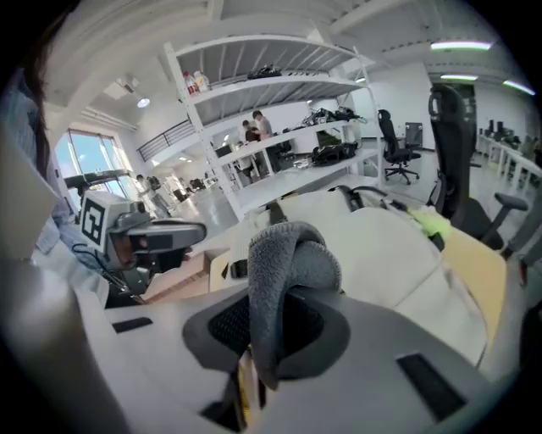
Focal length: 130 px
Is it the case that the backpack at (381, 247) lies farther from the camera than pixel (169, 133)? Nope
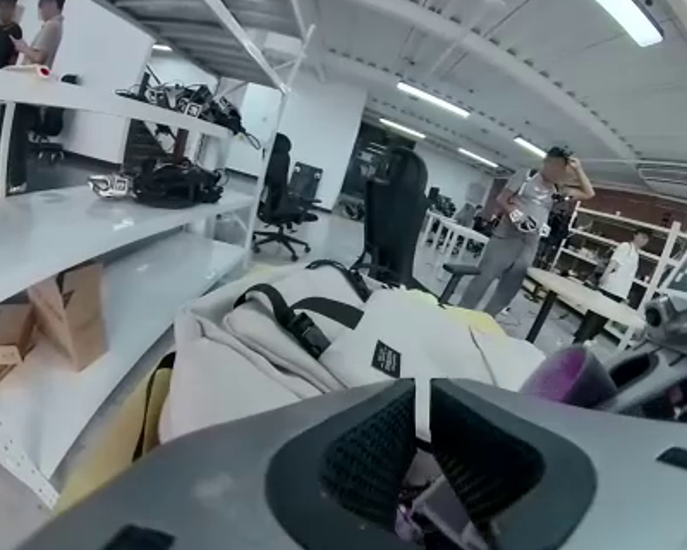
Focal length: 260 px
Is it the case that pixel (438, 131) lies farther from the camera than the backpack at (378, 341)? Yep
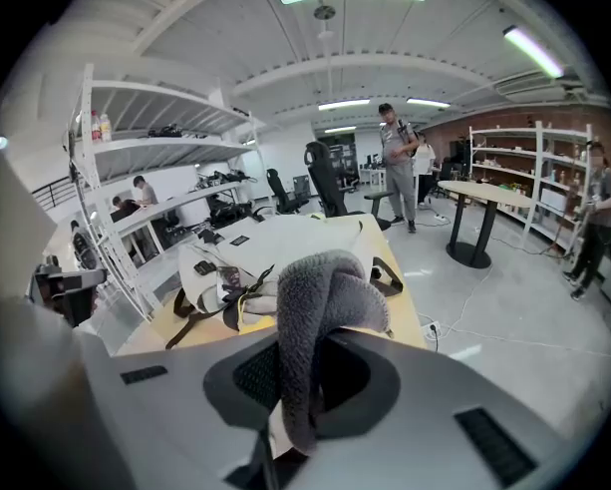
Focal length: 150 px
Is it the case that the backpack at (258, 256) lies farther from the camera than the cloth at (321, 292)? Yep
